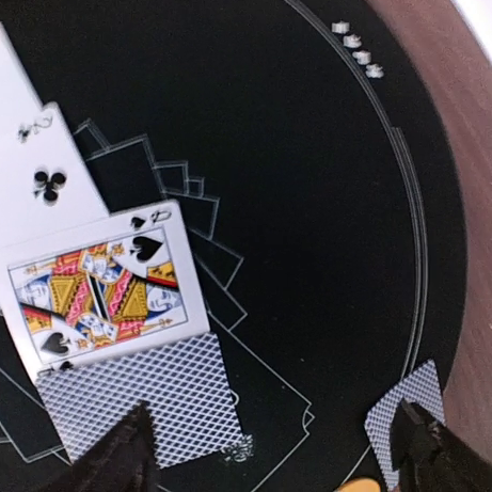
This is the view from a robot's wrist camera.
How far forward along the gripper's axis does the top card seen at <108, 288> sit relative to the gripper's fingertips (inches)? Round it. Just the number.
2
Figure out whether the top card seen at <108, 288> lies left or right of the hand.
left
